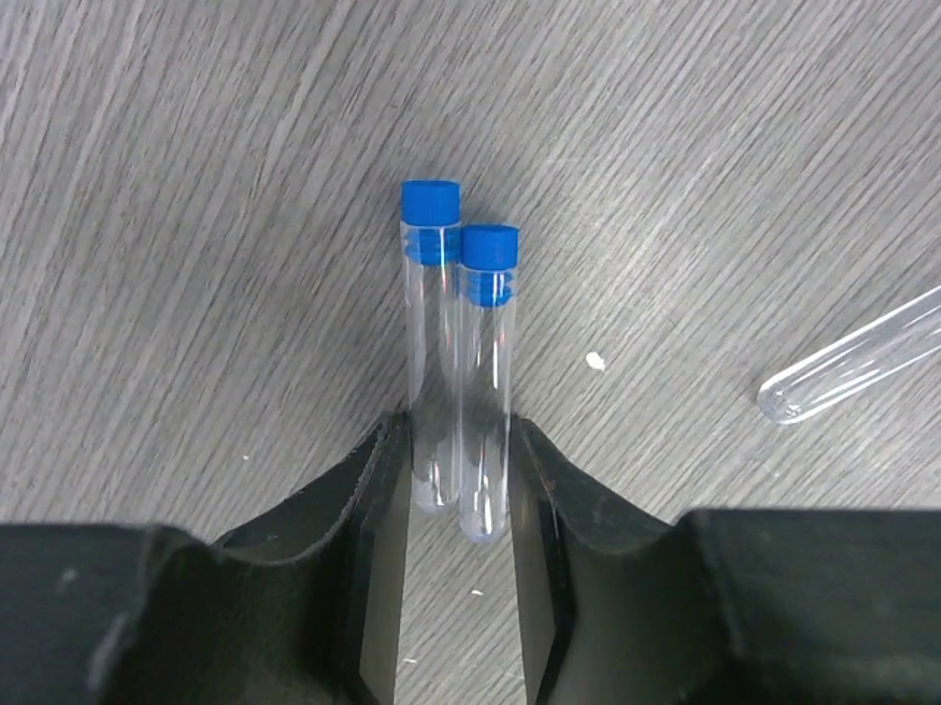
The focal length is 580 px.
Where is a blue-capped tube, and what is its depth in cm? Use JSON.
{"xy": [488, 282], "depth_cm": 13.1}
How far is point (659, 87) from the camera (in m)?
0.12
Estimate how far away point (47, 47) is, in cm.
11.9
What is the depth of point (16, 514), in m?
0.16
